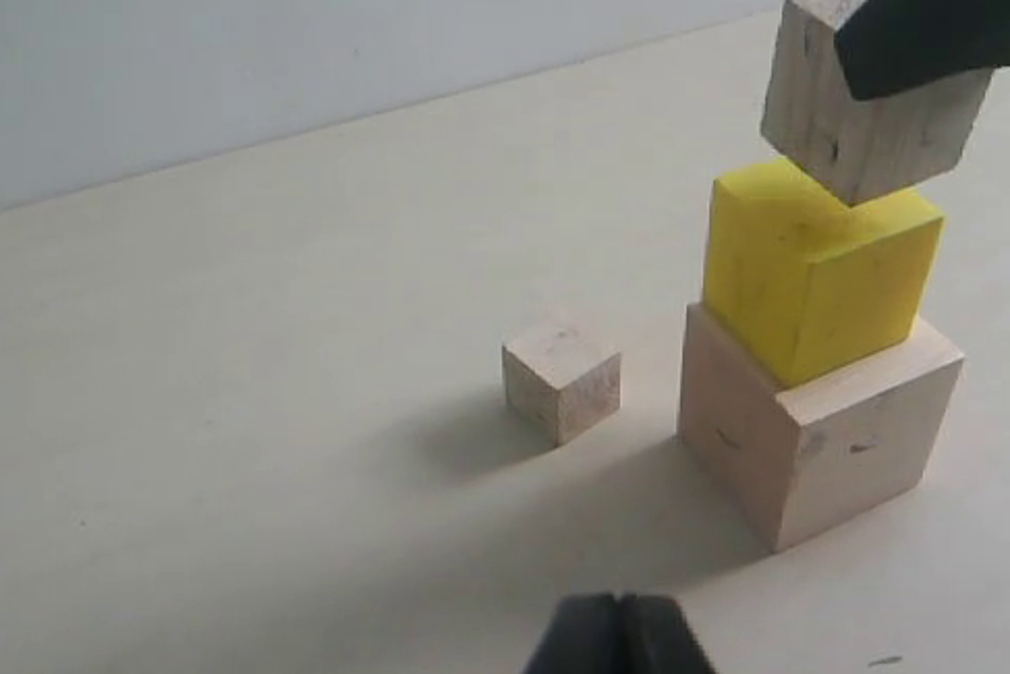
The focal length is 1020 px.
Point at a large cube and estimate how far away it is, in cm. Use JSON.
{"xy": [818, 428], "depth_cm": 38.0}
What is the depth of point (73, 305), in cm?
54.1
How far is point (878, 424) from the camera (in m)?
0.402
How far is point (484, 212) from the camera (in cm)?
60.2
